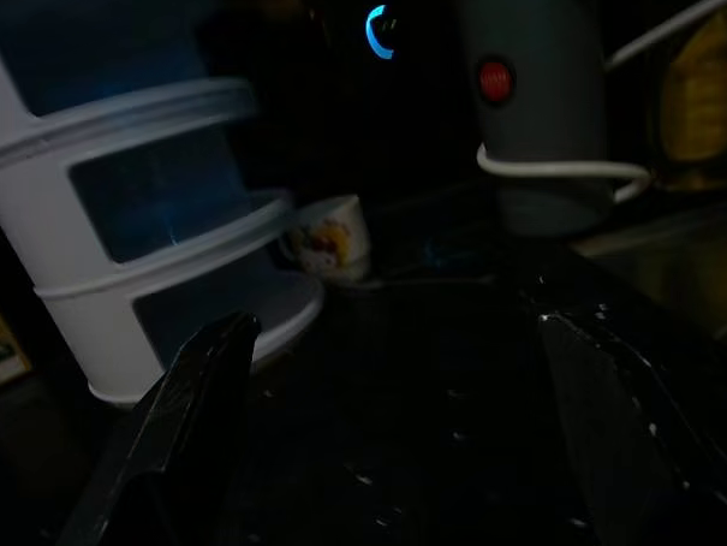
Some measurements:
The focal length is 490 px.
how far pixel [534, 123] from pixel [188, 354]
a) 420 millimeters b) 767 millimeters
a) 420 millimeters
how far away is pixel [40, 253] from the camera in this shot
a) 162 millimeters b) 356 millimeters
b) 356 millimeters
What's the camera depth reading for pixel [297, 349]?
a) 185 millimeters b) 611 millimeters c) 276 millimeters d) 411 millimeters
d) 411 millimeters
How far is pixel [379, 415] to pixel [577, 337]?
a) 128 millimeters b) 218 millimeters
b) 218 millimeters
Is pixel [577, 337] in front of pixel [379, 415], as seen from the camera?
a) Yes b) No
a) Yes
